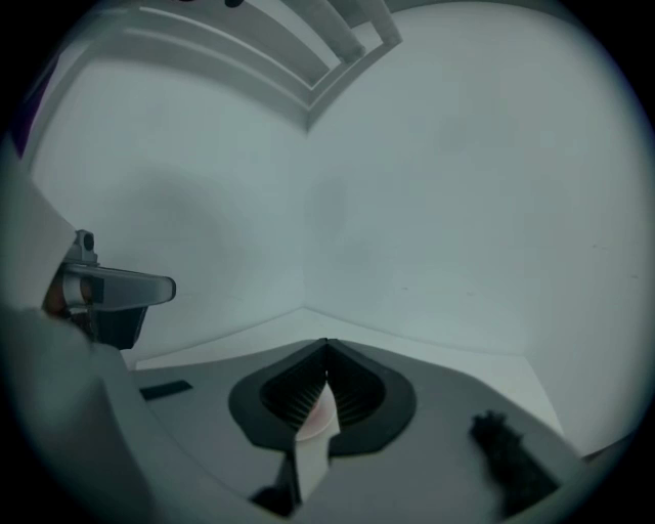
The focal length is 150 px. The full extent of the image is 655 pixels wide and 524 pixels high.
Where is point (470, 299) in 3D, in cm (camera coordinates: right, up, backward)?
(36.7, -9.9, -31.3)

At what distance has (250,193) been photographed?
1.513 feet

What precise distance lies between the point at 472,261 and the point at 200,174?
76.7 centimetres

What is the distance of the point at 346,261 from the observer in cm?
53.3

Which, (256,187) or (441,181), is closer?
(441,181)

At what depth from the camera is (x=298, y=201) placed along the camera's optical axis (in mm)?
628

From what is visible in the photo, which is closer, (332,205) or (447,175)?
(447,175)

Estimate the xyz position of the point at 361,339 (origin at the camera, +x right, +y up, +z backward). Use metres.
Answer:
(0.097, -0.232, -0.425)

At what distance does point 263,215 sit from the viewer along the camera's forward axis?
508 mm

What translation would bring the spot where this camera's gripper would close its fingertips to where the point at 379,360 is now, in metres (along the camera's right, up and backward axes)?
(0.035, -0.002, 0.032)

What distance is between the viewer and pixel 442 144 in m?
0.317

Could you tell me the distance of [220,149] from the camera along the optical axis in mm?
357

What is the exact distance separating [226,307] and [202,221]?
0.876 feet

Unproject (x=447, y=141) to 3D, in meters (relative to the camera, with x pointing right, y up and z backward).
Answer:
(0.335, 0.337, -0.306)

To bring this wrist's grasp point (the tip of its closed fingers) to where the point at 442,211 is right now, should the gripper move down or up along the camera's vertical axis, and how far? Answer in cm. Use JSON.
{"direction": "up", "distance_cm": 18.5}

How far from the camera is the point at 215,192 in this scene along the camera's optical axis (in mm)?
372

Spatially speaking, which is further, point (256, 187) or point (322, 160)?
point (322, 160)

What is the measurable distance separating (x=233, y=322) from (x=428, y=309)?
1.956ft

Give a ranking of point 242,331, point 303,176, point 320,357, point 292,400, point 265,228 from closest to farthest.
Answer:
point 292,400
point 320,357
point 242,331
point 265,228
point 303,176

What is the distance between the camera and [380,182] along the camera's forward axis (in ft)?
1.448

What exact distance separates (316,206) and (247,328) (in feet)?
1.718

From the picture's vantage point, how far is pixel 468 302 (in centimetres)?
31.7

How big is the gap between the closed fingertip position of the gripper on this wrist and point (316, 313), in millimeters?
527

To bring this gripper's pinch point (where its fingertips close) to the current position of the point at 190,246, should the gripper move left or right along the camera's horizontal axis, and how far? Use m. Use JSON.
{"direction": "left", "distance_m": 0.365}

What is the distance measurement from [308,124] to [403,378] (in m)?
0.913

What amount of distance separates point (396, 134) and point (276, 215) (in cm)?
49.9

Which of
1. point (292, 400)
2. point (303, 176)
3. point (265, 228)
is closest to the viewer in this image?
point (292, 400)
